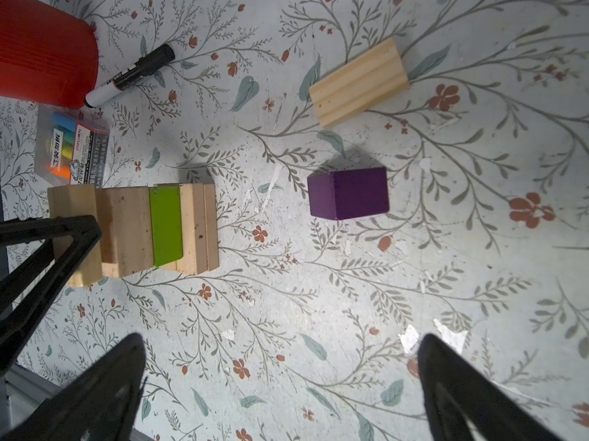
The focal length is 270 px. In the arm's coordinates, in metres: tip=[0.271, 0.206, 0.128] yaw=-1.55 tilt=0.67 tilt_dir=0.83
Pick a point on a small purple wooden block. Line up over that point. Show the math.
Small purple wooden block: pixel (349, 194)
Going straight down, the gripper lands at: (360, 263)
Gap right in the image ≈ -0.002 m
Gap up in the image ≈ 0.048 m
Image right, in the arm's axes = (cos(yaw), sin(yaw)) = (cos(-1.55), sin(-1.55)) = (0.021, -1.000)
Image up, in the arm's axes = (-sin(yaw), cos(yaw)) = (1.000, 0.021)
Move = gap right × image right + gap up × image up = -0.002 × (0.021, -1.000) + 0.048 × (1.000, 0.021) = (0.048, 0.003) m
Target = tip + move = (0.271, 0.206) + (0.048, 0.003) = (0.319, 0.209) m
Length of the move = √(0.048² + 0.003²) = 0.048 m
Lined up to begin with (within 0.02 m)? 0.048 ≥ 0.02, so no
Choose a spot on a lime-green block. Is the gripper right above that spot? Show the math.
Lime-green block: pixel (164, 195)
Going straight down, the gripper lands at: (360, 263)
Gap right in the image ≈ -0.147 m
Gap up in the image ≈ 0.045 m
Image right, in the arm's axes = (cos(yaw), sin(yaw)) = (cos(-1.55), sin(-1.55)) = (0.021, -1.000)
Image up, in the arm's axes = (-sin(yaw), cos(yaw)) = (1.000, 0.021)
Move = gap right × image right + gap up × image up = -0.147 × (0.021, -1.000) + 0.045 × (1.000, 0.021) = (0.042, 0.148) m
Target = tip + move = (0.271, 0.206) + (0.042, 0.148) = (0.313, 0.354) m
Length of the move = √(0.042² + 0.148²) = 0.154 m
Lined up (within 0.02 m)? 0.154 ≥ 0.02, so no
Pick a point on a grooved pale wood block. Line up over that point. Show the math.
Grooved pale wood block: pixel (373, 77)
Going straight down, the gripper lands at: (360, 263)
Gap right in the image ≈ 0.012 m
Gap up in the image ≈ 0.117 m
Image right, in the arm's axes = (cos(yaw), sin(yaw)) = (cos(-1.55), sin(-1.55)) = (0.021, -1.000)
Image up, in the arm's axes = (-sin(yaw), cos(yaw)) = (1.000, 0.021)
Move = gap right × image right + gap up × image up = 0.012 × (0.021, -1.000) + 0.117 × (1.000, 0.021) = (0.117, -0.010) m
Target = tip + move = (0.271, 0.206) + (0.117, -0.010) = (0.388, 0.196) m
Length of the move = √(0.117² + (-0.010)²) = 0.117 m
Lined up to begin with (within 0.02 m)? 0.117 ≥ 0.02, so no
